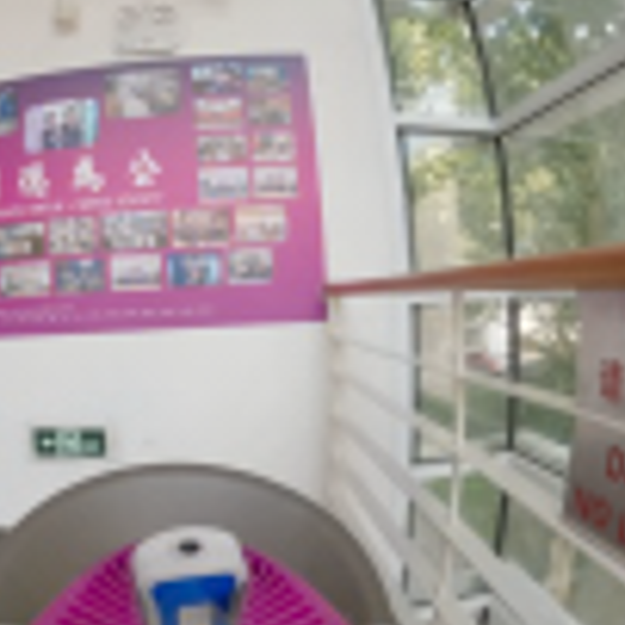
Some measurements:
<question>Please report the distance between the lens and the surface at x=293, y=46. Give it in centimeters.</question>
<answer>229 cm, roughly.</answer>
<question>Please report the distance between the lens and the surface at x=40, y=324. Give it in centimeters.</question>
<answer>212 cm, roughly.</answer>
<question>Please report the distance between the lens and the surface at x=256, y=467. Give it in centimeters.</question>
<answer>231 cm, roughly.</answer>
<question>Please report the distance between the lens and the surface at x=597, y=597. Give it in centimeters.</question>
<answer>179 cm, roughly.</answer>
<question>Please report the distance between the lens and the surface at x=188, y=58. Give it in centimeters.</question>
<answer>219 cm, roughly.</answer>
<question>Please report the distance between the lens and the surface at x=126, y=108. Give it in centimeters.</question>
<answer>215 cm, roughly.</answer>
